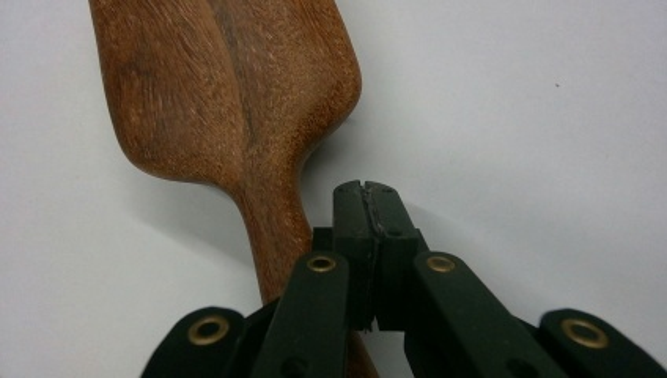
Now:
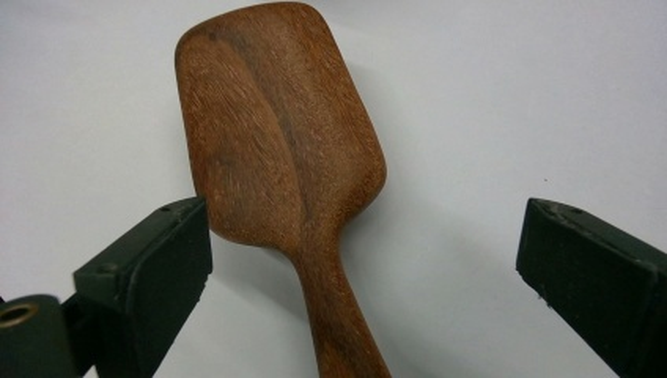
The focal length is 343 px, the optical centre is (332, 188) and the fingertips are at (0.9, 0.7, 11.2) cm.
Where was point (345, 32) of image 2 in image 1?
out of view
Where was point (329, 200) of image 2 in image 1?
[282, 118]
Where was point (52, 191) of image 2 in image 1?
out of view
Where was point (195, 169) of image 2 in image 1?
[107, 83]
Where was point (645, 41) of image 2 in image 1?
out of view
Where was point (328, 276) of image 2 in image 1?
[281, 218]
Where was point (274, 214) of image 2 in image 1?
[208, 138]
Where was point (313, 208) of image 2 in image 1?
[260, 129]
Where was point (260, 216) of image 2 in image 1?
[189, 141]
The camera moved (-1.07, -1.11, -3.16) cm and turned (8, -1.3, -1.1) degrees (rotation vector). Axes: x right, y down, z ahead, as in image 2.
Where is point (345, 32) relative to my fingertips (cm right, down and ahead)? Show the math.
Same point in image 1: out of view, so can't triangulate
Depth ≈ 24.3 cm
Right of the camera = (x - centre x) * depth / focal length = (345 - 332) * 24.3 / 343 = 0.9 cm
Down from the camera = (y - centre y) * depth / focal length = (32 - 188) * 24.3 / 343 = -11.1 cm
Offset = (right, down, depth) - fingertips = (0.9, -11.1, 24.3) - (0.9, 0.7, 11.2) = (0.0, -11.8, 13.1) cm
Would closing now pinch that exact spot? no
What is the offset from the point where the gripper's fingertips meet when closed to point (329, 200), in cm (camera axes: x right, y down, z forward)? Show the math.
Same point in image 1: (282, 118)
Lens distortion: small
Corrected for the turn = (282, 118) rotated by (-8, 1.3, 1.1) degrees = (292, 166)
Disparity in x = 292 - 329 = -37 px
Pixels from centre = 292 - 332 = -40 px
Depth = (focal length * move right - pixels from centre * move ahead) / disparity = (343 * (-1.07) - (-40) * (-3.16)) / (-37) = (-367.01 - 126.4) / (-37) = -493.41 / (-37) = 13.3 cm
Right of the camera = (x - centre x) * depth / focal length = (329 - 332) * 13.3 / 343 = -0.1 cm
Down from the camera = (y - centre y) * depth / focal length = (200 - 188) * 13.3 / 343 = 0.5 cm
Offset = (right, down, depth) - fingertips = (-0.1, 0.5, 13.3) - (0.9, 0.7, 11.2) = (-1.0, -0.2, 2.1) cm
Would closing now pinch that exact spot? no
